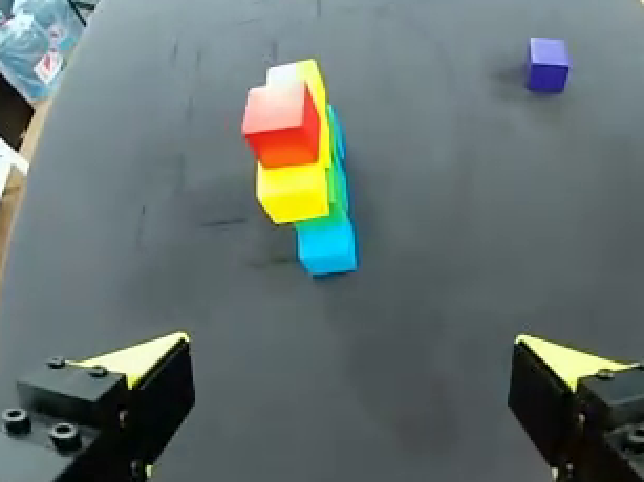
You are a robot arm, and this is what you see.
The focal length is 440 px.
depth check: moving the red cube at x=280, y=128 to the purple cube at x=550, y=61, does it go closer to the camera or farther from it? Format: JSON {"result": "farther"}
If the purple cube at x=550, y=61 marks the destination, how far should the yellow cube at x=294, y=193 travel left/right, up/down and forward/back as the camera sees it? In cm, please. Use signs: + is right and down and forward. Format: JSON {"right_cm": 18.0, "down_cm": -9.7, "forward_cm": 8.8}
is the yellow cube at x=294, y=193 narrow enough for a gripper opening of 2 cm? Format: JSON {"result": false}
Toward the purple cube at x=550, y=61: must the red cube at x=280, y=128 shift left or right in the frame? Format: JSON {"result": "right"}
